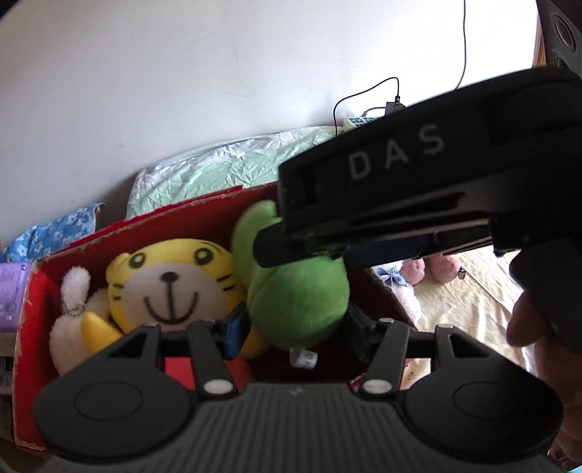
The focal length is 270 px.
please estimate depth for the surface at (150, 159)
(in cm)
approximately 53.5 centimetres
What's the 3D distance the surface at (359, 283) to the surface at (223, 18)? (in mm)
approximately 564 millimetres
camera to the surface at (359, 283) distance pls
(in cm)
approximately 16.9 centimetres
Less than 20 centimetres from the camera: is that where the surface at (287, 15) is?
no
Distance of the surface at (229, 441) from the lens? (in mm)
approximately 41 millimetres
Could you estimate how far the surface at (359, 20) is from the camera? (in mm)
approximately 481 millimetres
